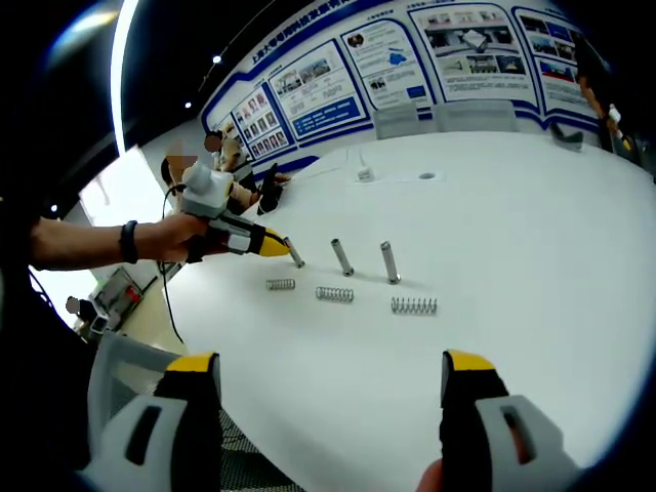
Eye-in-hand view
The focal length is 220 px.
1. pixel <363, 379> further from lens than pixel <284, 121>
No.
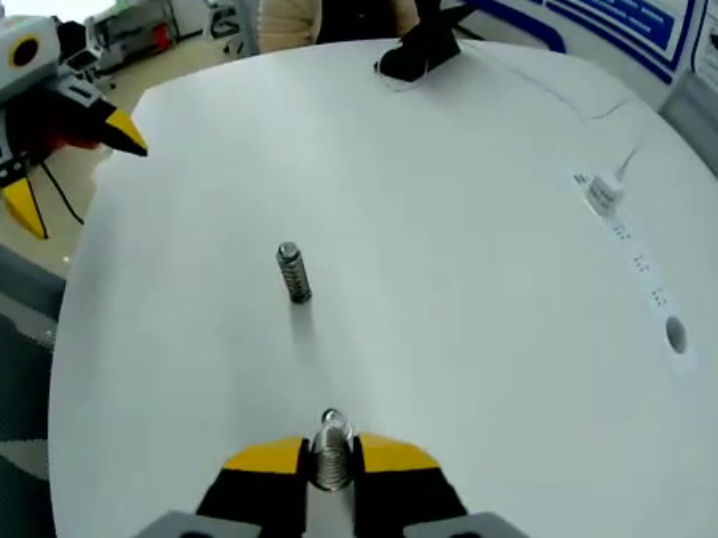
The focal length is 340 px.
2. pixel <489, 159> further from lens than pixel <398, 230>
Yes.
